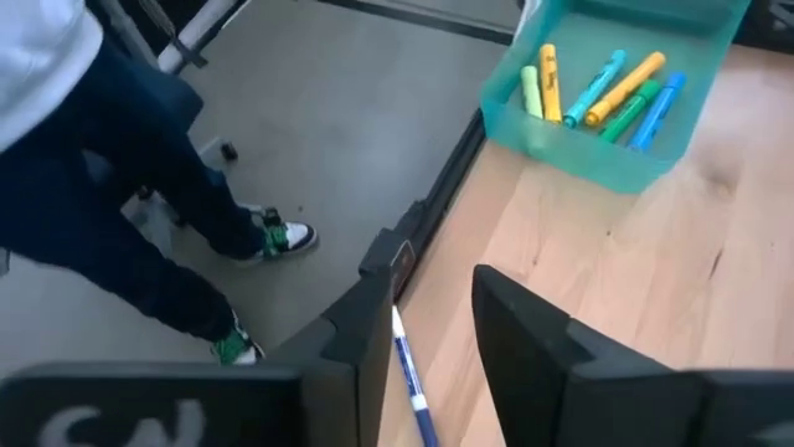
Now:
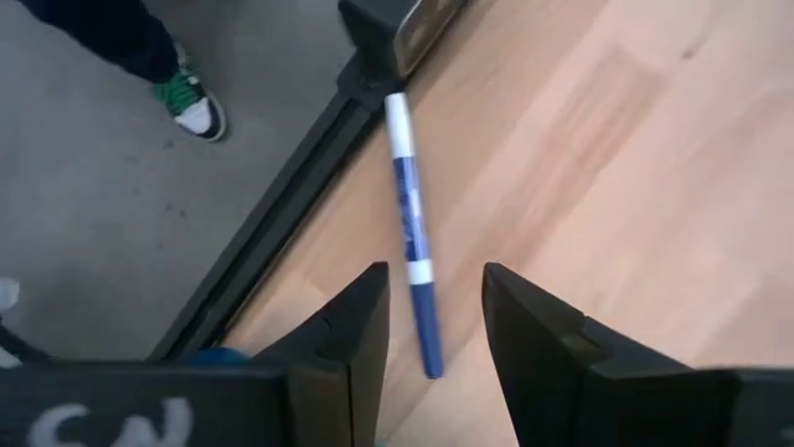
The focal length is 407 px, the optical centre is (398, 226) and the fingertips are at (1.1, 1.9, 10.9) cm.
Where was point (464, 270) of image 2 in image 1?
[445, 403]
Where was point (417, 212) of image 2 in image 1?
[411, 367]
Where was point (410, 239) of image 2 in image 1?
[410, 383]
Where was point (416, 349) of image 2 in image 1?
out of view
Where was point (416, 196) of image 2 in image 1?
[409, 358]
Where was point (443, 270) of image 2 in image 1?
[432, 403]
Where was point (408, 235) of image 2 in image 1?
[409, 380]
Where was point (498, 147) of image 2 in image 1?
[450, 324]
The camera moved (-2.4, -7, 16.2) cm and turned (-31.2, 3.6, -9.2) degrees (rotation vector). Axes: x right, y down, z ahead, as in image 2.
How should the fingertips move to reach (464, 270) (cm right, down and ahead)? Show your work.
Match in image 1: (445, 403)
Lens distortion: small
Corrected for the turn = (445, 403) rotated by (31.2, -3.6, 9.2) degrees = (407, 174)
Disparity in y = 174 − 270 = -96 px
Pixels from centre = 174 − 226 = -52 px
Depth = (focal length × move down − pixels from centre × move ahead) ÷ disparity = (407 × (-7) − (-52) × 16.2) ÷ (-96) = (-2849 − (-842.4)) ÷ (-96) = -2006.6 ÷ (-96) = 20.9 cm
Right of the camera = (x − centre x) × depth ÷ focal length = (464 − 398) × 20.9 ÷ 407 = 3.4 cm
Down from the camera = (y − centre y) × depth ÷ focal length = (270 − 226) × 20.9 ÷ 407 = 2.3 cm
From the fingertips = (right, down, depth) − fingertips = (3.4, 2.3, 20.9) − (1.1, 1.9, 10.9) = (2.3, 0.4, 10.0) cm
Would the fingertips close on that exact spot? no
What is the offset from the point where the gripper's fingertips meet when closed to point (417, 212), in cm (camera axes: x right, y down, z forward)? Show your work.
Match in image 1: (411, 367)
Lens distortion: small
Corrected for the turn = (411, 367) rotated by (31.2, -3.6, 9.2) degrees = (381, 138)
Disparity in y = 138 − 212 = -74 px
Pixels from centre = 138 − 226 = -88 px
Depth = (focal length × move down − pixels from centre × move ahead) ÷ disparity = (407 × (-7) − (-88) × 16.2) ÷ (-74) = (-2849 − (-1425.6)) ÷ (-74) = -1423.4 ÷ (-74) = 19.2 cm
Right of the camera = (x − centre x) × depth ÷ focal length = (417 − 398) × 19.2 ÷ 407 = 0.9 cm
Down from the camera = (y − centre y) × depth ÷ focal length = (212 − 226) × 19.2 ÷ 407 = -0.7 cm
From the fingertips = (right, down, depth) − fingertips = (0.9, -0.7, 19.2) − (1.1, 1.9, 10.9) = (-0.2, -2.6, 8.3) cm
Would the fingertips close on that exact spot? no
